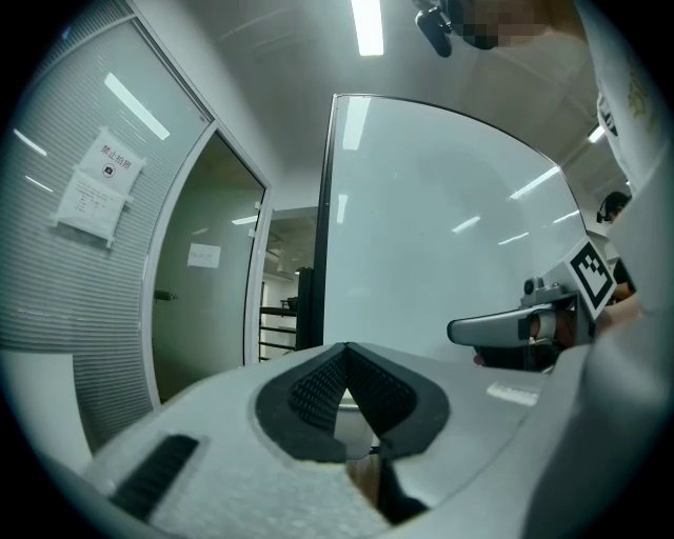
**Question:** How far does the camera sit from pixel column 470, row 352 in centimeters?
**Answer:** 20.7

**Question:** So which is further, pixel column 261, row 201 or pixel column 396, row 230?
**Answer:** pixel column 261, row 201

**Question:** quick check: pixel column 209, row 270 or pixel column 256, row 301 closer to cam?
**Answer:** pixel column 209, row 270

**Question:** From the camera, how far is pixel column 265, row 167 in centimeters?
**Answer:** 147.4

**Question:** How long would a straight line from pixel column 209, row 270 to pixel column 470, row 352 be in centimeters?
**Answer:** 152.1

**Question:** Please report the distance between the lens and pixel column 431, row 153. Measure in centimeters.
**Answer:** 28.5

